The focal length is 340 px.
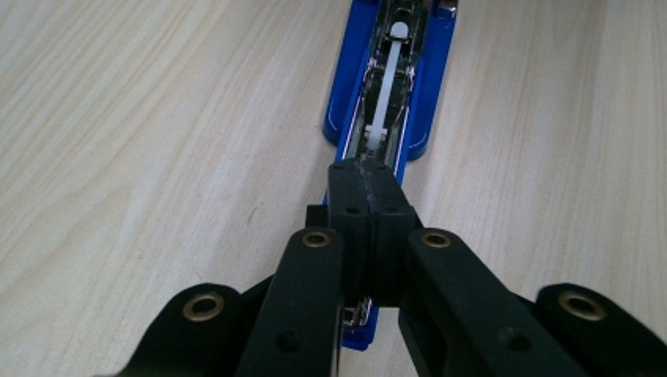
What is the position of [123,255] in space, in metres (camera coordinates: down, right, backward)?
(0.028, -0.087, -0.141)

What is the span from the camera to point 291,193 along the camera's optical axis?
0.15 metres

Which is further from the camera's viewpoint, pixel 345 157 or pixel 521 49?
pixel 521 49

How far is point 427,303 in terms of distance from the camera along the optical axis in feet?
0.22

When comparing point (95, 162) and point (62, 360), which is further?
point (95, 162)

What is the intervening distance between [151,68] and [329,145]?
0.342ft

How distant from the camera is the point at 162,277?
138 millimetres

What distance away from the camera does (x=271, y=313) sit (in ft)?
0.18

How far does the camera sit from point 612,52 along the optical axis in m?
0.19

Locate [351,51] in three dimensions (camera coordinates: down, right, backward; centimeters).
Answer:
(-6.9, 0.9, -17.1)

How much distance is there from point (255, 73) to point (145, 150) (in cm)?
6.6

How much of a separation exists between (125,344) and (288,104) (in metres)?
0.12

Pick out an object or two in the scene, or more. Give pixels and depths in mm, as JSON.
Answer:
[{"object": "stapler", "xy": [392, 74], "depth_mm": 139}]

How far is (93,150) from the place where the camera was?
16.0cm

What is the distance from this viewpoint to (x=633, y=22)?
7.78 inches

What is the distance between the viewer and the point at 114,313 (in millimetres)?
132

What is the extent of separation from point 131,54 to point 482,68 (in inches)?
7.42

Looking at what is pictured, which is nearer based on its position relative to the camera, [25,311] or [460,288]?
[460,288]
